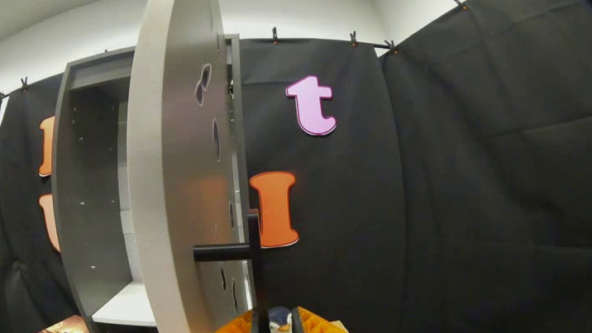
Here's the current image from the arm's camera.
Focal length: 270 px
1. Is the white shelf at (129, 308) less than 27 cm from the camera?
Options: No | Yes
No
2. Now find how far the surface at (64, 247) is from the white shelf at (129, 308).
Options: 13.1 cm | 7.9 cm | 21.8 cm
21.8 cm
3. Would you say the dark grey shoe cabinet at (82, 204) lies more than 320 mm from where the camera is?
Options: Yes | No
Yes
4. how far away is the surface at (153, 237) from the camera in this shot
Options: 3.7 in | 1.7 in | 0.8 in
3.7 in
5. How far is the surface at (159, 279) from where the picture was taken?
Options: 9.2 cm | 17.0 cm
9.2 cm
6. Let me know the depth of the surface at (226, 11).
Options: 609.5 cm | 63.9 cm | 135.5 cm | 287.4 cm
135.5 cm
